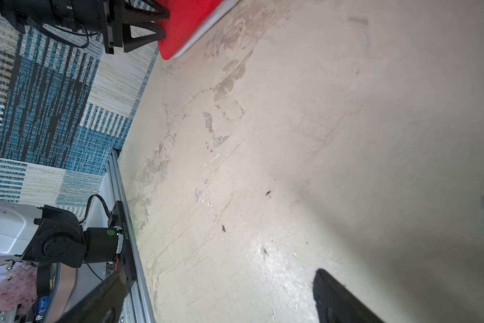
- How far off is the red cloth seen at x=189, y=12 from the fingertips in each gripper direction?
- 4.1 centimeters to the left, 15.4 centimeters up, 29.2 centimeters forward
